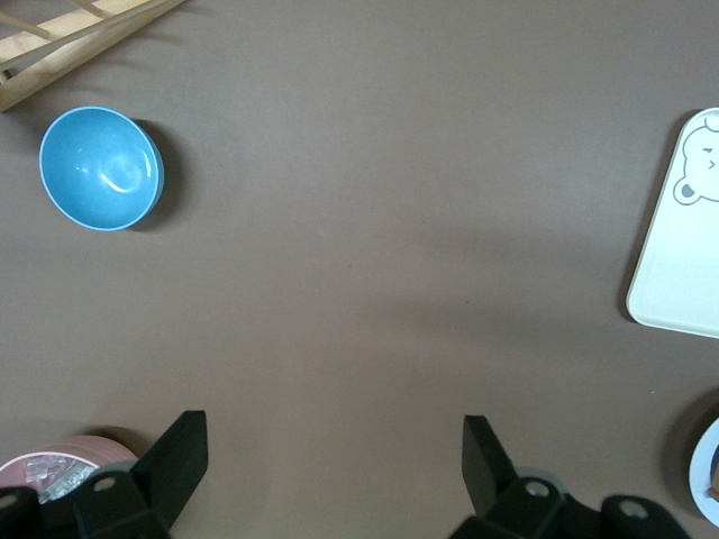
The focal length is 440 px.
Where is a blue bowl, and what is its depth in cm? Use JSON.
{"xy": [100, 168], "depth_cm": 51.4}
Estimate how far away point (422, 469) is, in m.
0.611
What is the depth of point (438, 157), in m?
0.522
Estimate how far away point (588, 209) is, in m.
0.531
